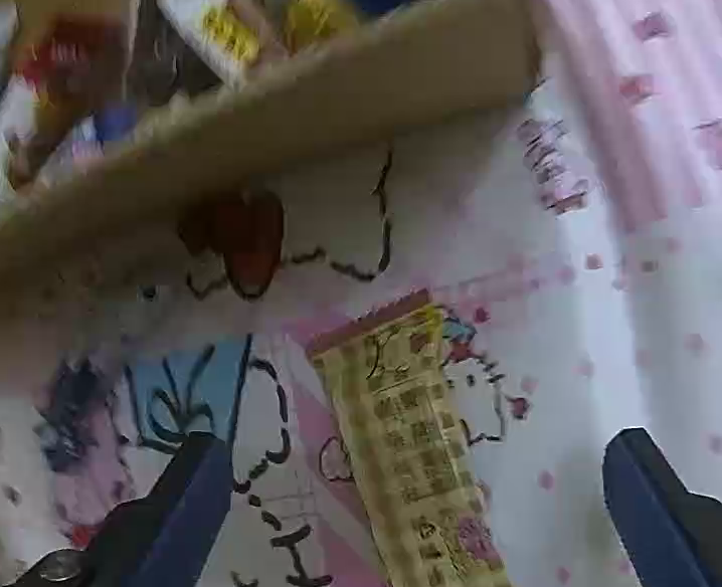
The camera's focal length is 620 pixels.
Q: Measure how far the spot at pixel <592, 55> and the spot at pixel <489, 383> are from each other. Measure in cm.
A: 8.9cm.
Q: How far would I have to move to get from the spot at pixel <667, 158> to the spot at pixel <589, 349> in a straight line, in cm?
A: 5.0cm.
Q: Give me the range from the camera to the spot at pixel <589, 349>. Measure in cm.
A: 13.9cm.
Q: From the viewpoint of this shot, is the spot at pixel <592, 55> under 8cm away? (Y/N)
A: N.
